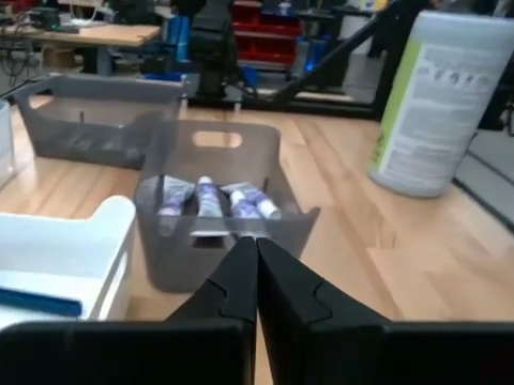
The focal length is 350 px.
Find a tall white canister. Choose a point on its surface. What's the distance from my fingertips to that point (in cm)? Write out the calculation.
Where the fingertips would meet: pixel (256, 256), depth ≈ 11.0 cm
Tall white canister: pixel (441, 96), depth ≈ 39.0 cm
Forward = object depth − fingertip depth = 39.0 − 11.0 = 28.0 cm
Right of the fingertips ≈ 23.6 cm
Down from the fingertips ≈ -13.1 cm
Total distance = √(forward² + right² + down²) = √(28.0² + 23.6² + (-13.1)²) = 38.9 cm
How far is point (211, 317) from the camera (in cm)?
6.1
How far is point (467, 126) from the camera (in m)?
0.403
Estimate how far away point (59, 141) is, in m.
0.442
